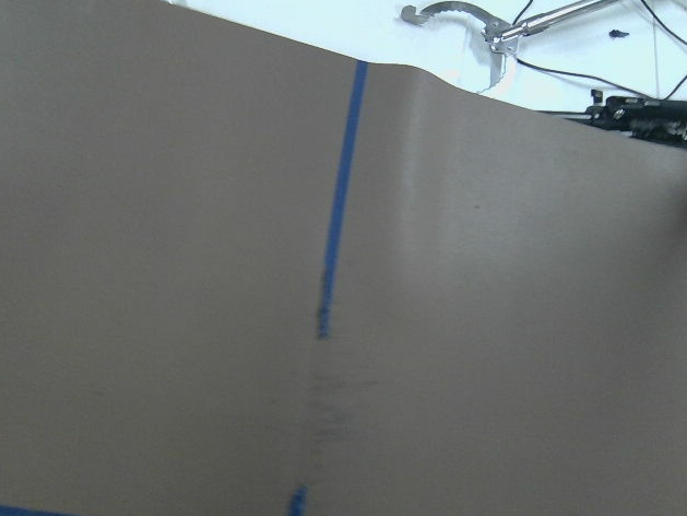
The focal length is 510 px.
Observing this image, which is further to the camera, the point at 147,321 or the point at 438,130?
the point at 438,130

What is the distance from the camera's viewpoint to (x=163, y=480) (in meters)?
0.34

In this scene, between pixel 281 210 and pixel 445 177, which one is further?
pixel 445 177

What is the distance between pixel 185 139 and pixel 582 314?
354mm

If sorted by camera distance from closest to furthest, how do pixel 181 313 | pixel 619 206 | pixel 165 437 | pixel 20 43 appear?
pixel 165 437 → pixel 181 313 → pixel 20 43 → pixel 619 206

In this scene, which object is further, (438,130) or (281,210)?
(438,130)

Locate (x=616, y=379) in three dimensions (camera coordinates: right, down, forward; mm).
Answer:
(223, 100, 415)

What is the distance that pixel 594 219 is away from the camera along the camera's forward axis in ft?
1.49

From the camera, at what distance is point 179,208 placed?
0.38 metres

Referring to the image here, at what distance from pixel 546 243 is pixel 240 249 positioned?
10.17 inches

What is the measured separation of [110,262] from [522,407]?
0.33 metres

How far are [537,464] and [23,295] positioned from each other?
0.39 metres

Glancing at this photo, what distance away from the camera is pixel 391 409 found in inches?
14.81

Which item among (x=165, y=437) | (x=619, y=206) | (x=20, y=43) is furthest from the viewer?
(x=619, y=206)

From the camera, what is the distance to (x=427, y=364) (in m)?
0.39

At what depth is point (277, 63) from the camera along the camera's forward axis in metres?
0.43

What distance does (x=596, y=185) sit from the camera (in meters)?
0.46

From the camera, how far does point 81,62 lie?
398 millimetres

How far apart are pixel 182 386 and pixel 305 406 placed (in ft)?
0.28

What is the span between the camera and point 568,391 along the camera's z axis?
40.4 cm

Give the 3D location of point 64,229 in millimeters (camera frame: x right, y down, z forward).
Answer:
(-201, -21, 366)

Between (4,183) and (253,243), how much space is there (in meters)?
0.18

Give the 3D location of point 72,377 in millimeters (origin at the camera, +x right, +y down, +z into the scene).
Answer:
(-184, 81, 344)
